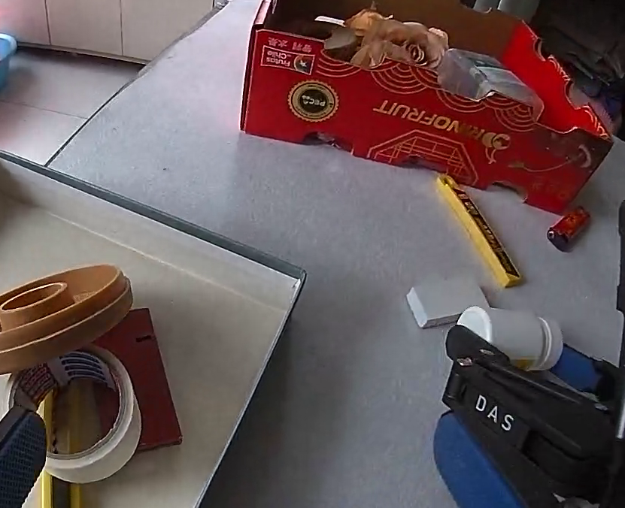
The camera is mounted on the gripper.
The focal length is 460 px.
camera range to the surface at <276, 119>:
0.326 m
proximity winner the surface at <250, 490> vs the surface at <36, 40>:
The surface at <250, 490>
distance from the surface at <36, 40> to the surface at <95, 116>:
1.327 m
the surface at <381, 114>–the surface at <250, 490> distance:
0.254 m
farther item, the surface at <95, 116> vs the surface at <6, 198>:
The surface at <95, 116>
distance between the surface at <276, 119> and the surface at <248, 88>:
0.031 m
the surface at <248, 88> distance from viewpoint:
0.308 m
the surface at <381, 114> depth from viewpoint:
0.316 m
